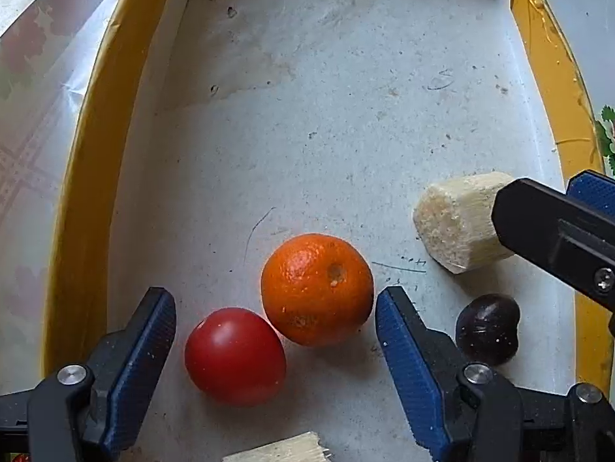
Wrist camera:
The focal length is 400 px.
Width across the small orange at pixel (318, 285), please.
About 34 mm across.
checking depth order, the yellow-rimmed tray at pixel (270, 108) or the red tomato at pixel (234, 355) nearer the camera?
The red tomato is closer.
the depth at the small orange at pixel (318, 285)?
Looks like 113 mm.
